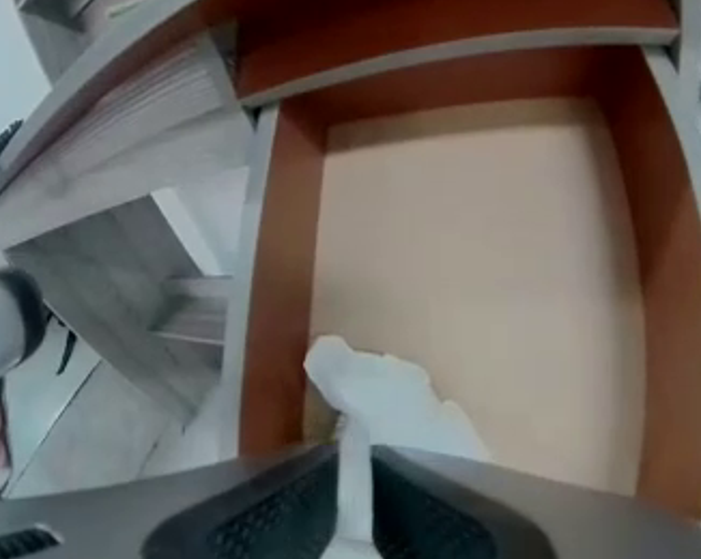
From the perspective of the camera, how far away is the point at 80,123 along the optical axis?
192mm

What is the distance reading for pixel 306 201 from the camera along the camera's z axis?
19.2 cm

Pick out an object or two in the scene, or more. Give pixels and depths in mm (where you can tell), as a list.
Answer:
- crumpled paper (392, 385)
- open drawer (276, 254): 162 mm

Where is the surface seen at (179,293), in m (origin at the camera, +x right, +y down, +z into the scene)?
(-0.450, 0.036, 0.798)

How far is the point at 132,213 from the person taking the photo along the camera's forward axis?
689mm

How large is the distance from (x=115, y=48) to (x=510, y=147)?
0.706 ft

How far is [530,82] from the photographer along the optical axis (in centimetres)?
16.7

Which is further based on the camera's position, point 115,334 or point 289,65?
point 115,334

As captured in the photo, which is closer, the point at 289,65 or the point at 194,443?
the point at 289,65

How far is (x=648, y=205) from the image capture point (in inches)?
4.89

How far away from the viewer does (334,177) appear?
21.2cm

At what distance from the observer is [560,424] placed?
0.462ft

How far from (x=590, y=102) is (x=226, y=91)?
21.7cm

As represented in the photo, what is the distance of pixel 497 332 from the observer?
16.1 cm

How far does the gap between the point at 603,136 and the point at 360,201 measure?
154mm

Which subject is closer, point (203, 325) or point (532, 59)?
point (532, 59)

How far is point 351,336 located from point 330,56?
148mm

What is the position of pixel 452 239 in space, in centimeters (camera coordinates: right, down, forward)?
(5.8, -2.3, 17.9)
